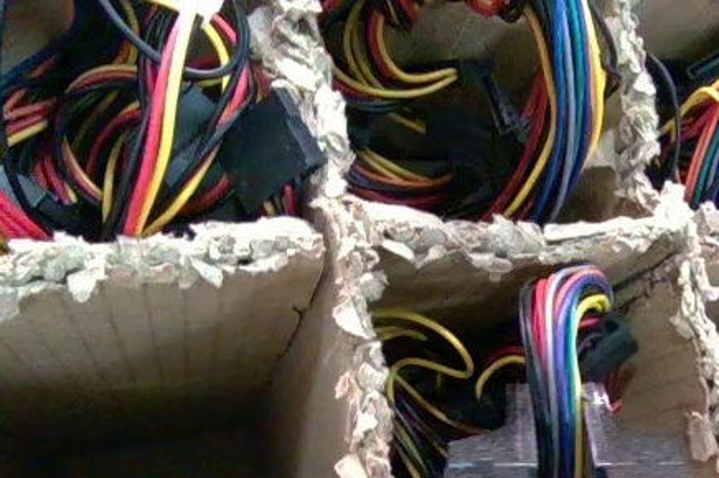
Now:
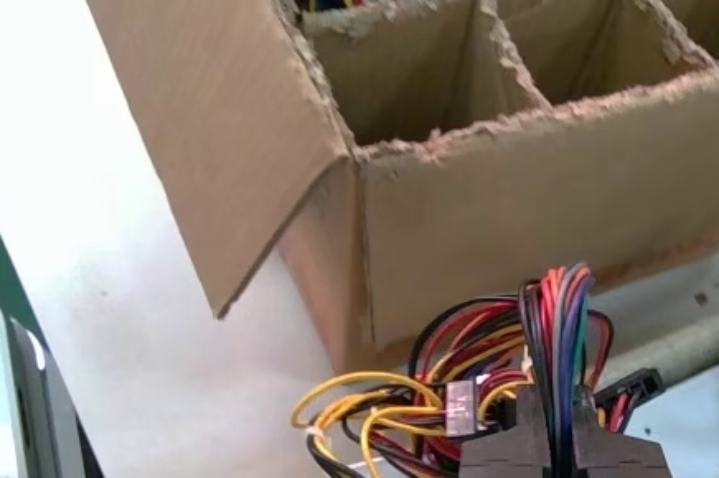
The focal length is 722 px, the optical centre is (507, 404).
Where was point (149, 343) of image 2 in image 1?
out of view
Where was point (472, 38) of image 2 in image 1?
[311, 337]
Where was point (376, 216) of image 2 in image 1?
out of view
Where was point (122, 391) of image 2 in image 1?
out of view
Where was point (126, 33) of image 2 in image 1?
out of view
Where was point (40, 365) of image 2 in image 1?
out of view
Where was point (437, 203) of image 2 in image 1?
out of view
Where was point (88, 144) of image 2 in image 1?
out of view
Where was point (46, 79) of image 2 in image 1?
out of view
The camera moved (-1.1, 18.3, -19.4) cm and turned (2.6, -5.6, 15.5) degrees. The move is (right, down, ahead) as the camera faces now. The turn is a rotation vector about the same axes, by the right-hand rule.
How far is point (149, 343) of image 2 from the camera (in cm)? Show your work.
In image 1: out of view, so can't triangulate
Depth ≈ 50.6 cm
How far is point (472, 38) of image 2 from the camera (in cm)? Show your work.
In image 1: (311, 337)
Lens distortion: small
Without the rotation = (311, 337) rotated by (-2.6, 5.6, -15.5) degrees = (378, 415)
Disparity in y = 415 - 38 = 377 px
Pixels from centre = 415 - 404 = 11 px
Depth = (focal length × move down - pixels from centre × move ahead) / disparity = (722 × 18.3 - 11 × (-19.4)) / 377 = (13212.6 - (-213.4)) / 377 = 13426 / 377 = 35.6 cm
